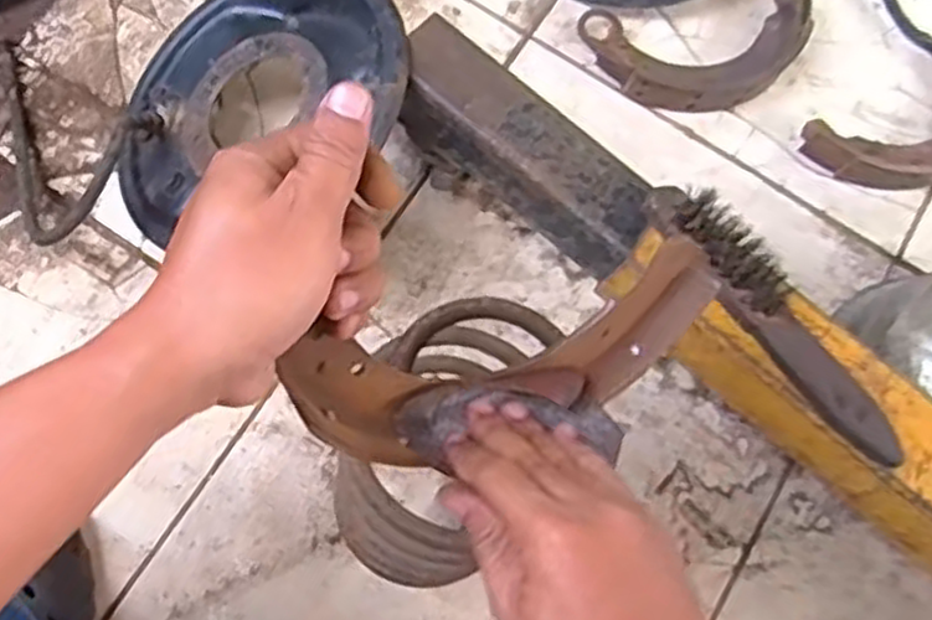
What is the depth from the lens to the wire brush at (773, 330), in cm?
60.0
